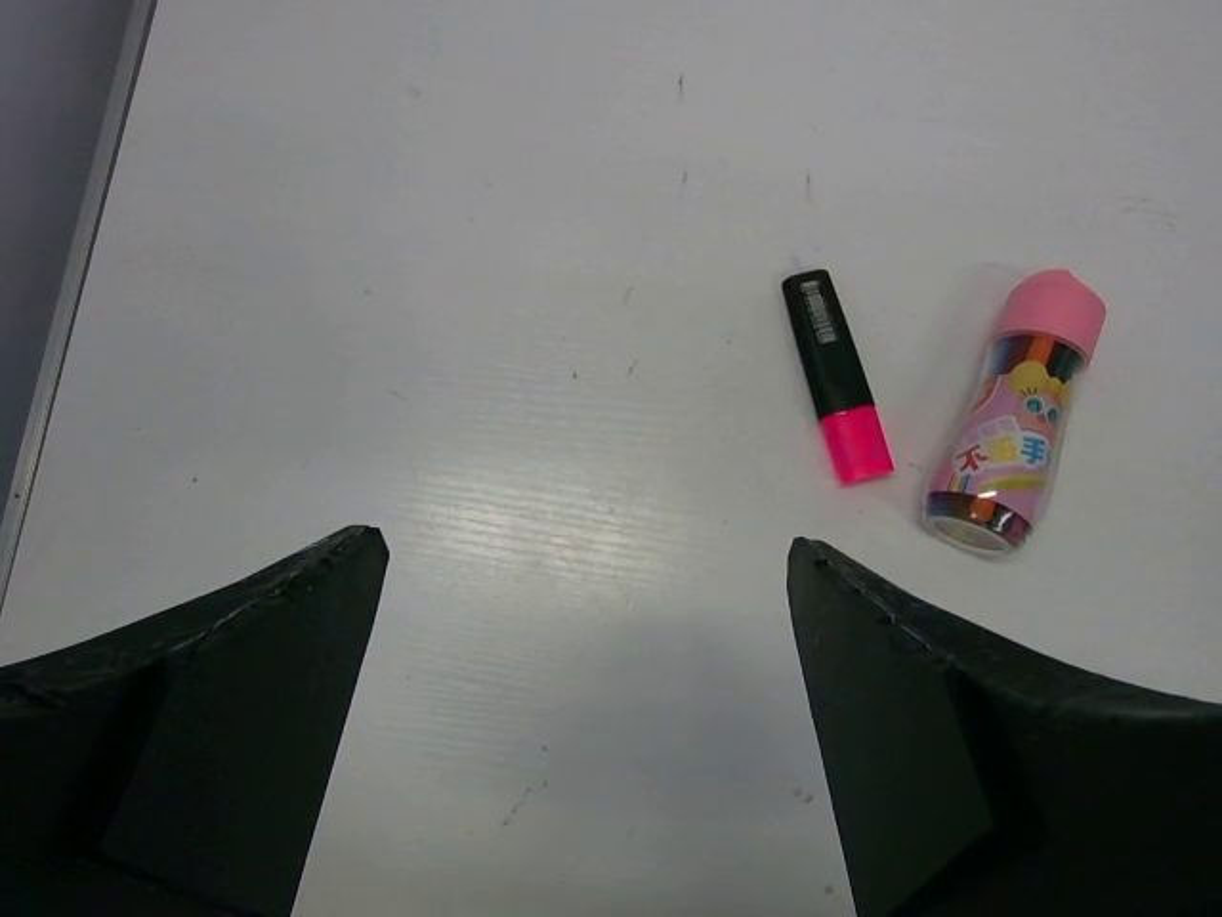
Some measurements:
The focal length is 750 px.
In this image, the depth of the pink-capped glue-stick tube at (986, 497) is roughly 0.310 m.
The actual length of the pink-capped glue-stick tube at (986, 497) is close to 0.129 m.
